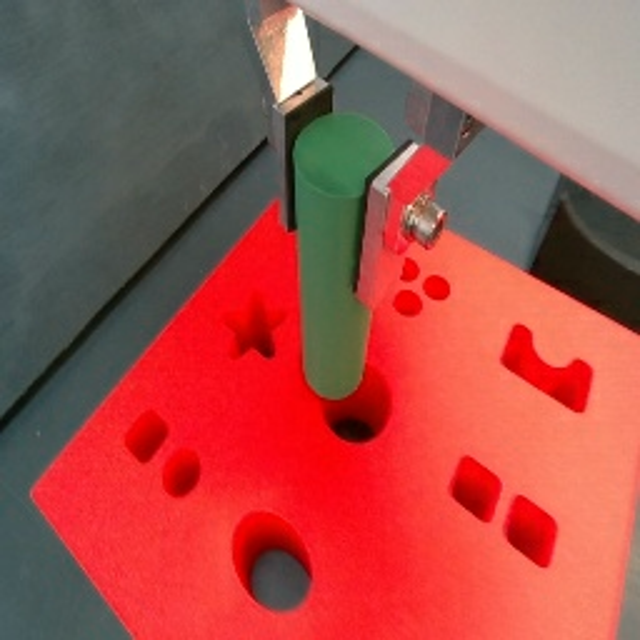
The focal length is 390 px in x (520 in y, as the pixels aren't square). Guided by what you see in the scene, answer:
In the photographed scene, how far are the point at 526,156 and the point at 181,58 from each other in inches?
12.48

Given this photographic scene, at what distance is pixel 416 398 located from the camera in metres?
0.198

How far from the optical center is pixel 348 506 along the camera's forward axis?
174mm

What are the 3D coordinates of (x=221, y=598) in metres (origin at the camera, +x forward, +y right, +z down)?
(0.159, -0.037, 0.085)

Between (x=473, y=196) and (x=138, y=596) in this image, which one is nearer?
(x=138, y=596)

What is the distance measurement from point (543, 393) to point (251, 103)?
302 mm

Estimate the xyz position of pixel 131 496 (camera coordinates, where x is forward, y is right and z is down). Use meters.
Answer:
(0.180, -0.084, 0.060)

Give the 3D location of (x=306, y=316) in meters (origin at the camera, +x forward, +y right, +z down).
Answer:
(0.167, -0.003, -0.002)

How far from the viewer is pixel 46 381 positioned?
0.269 metres

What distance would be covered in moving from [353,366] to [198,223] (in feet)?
0.673

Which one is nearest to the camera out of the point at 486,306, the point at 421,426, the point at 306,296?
the point at 306,296

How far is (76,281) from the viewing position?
10.77 inches

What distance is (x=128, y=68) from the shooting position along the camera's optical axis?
0.987 ft

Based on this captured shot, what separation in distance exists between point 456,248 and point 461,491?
0.110m

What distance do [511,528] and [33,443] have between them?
281mm

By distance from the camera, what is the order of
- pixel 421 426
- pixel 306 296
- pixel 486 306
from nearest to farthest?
pixel 306 296
pixel 421 426
pixel 486 306

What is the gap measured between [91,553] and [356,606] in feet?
0.378

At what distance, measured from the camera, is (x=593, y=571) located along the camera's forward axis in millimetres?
159

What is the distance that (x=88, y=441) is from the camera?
0.193 meters

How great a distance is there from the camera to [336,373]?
0.182 meters

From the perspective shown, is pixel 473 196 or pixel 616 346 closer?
pixel 616 346

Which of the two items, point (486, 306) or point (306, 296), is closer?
point (306, 296)

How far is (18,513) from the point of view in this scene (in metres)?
0.227
